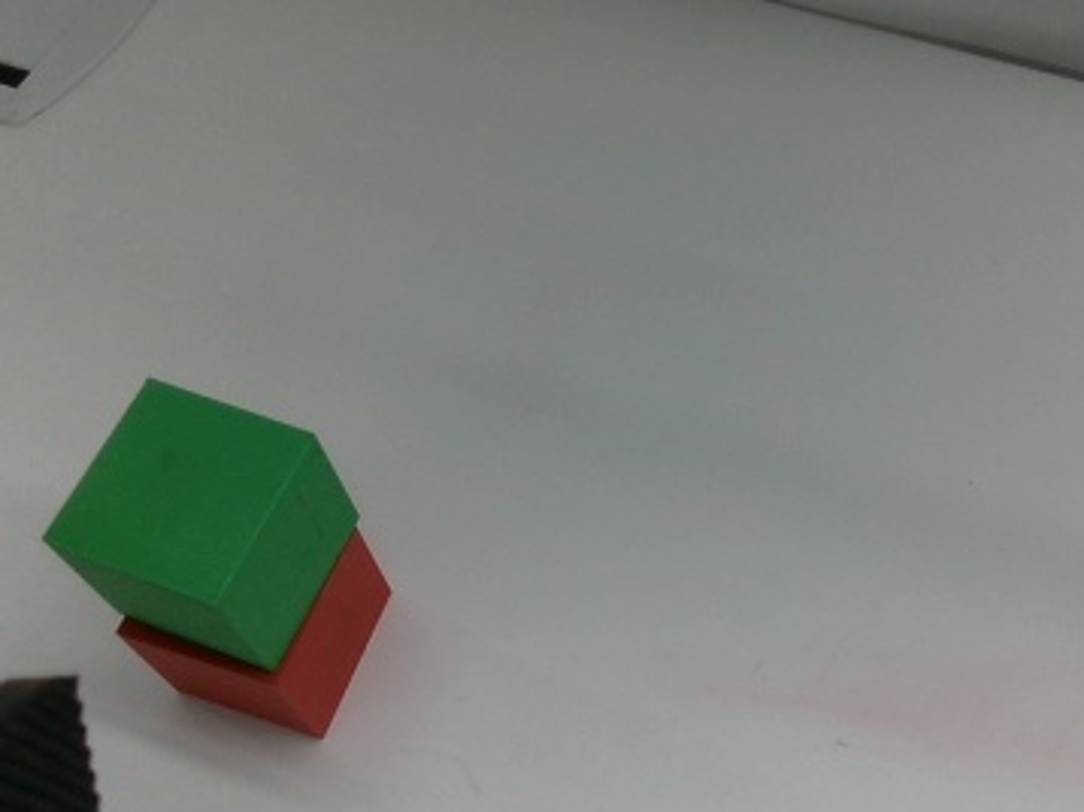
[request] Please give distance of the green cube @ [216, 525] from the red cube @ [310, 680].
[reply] 79 millimetres
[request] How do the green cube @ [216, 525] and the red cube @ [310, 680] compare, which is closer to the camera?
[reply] the green cube
